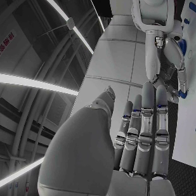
Q1. How far from the camera would you say pixel (x=121, y=73) is in m? Answer in JSON.
A1. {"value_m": 1.34}

Q2. Give me the depth of pixel (x=64, y=43). Measure in m. Answer in JSON.
A2. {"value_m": 2.21}

Q3. In this picture, how far from the camera is pixel (x=26, y=110) in m? Answer in JSON.
A3. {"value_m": 1.45}

Q4. what is distance of pixel (x=49, y=118) to the camera
Measure in m. Answer in JSON.
A4. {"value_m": 2.55}

Q5. Pixel (x=120, y=39) from pixel (x=61, y=37), distance in m? Answer in JSON.
A5. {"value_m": 1.80}

